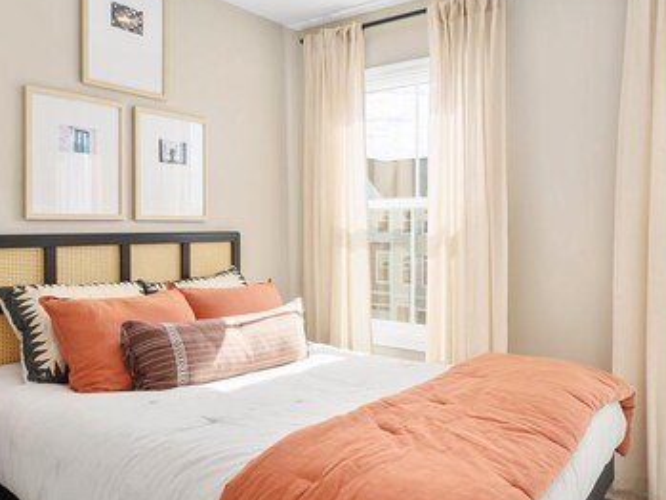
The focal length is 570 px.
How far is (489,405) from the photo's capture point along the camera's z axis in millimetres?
1920

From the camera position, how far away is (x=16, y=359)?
106 inches

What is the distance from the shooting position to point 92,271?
295 centimetres

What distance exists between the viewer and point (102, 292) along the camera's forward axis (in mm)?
2753

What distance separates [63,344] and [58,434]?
20.0 inches

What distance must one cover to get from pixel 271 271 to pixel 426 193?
1.21 metres

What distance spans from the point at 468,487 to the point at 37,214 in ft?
7.60

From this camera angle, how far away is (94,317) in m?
2.42

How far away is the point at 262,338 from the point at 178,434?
883mm

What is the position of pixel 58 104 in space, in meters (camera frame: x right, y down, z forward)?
(-1.33, -0.71, 2.79)

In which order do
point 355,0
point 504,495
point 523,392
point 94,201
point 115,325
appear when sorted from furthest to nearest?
point 355,0
point 94,201
point 115,325
point 523,392
point 504,495

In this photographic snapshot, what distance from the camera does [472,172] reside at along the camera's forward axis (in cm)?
321

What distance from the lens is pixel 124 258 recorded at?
3075 millimetres

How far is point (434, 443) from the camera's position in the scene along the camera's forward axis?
1598 mm

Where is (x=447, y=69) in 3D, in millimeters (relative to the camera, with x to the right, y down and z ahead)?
(675, -1063, 3298)

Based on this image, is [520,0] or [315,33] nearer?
[520,0]

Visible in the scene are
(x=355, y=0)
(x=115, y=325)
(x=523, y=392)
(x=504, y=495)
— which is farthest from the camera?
(x=355, y=0)

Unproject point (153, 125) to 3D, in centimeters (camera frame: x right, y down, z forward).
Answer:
(-100, -71, 322)

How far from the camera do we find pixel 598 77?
9.49ft

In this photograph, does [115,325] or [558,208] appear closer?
[115,325]

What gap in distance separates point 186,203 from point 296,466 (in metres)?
2.28

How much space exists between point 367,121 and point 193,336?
6.64 feet
